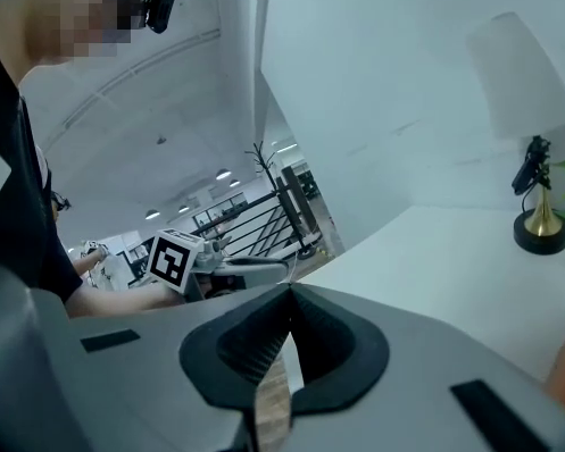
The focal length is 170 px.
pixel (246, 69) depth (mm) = 1370
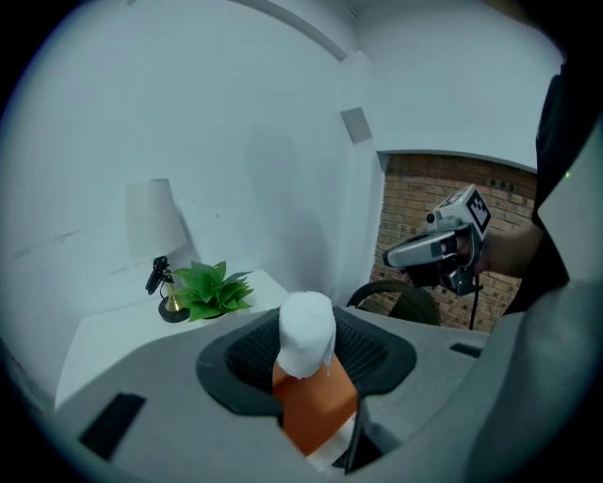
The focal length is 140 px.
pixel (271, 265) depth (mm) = 669
